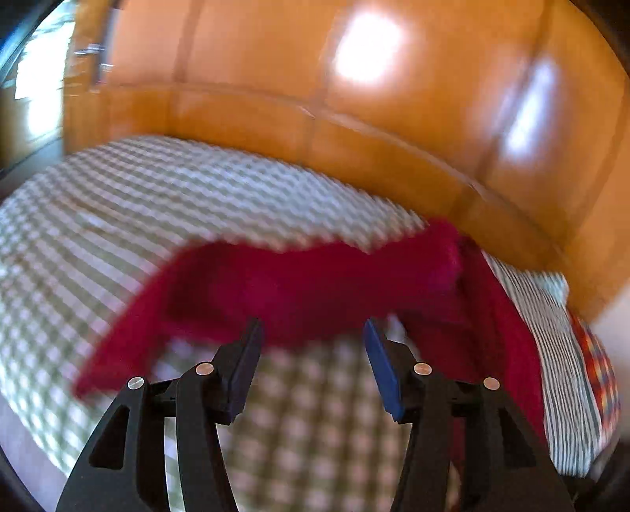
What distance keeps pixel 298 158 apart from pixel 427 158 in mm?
303

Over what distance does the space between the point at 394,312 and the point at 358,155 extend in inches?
15.20

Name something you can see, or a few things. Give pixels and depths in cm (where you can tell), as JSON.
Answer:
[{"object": "bed", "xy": [117, 205], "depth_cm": 27.3}, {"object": "dark red cloth", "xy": [315, 284]}, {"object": "striped pillow", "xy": [558, 354]}]

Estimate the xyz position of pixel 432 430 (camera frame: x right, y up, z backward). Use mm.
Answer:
(31, -43, -47)

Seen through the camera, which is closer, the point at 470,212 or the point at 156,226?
the point at 156,226

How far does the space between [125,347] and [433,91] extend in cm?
64.5

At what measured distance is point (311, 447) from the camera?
0.157 metres

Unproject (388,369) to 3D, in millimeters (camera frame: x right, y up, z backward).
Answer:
(28, -38, -80)

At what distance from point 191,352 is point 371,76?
0.561 m

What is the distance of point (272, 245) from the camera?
12.10 inches

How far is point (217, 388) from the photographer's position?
6.8cm

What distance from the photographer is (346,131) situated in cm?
47.8

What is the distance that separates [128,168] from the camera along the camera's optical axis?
345 mm

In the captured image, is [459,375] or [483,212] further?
[483,212]

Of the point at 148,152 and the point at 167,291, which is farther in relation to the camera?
the point at 148,152

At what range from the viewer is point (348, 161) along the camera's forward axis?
52.2 cm

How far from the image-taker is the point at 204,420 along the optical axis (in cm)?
5.1

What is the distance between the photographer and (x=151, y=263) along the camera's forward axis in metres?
0.232
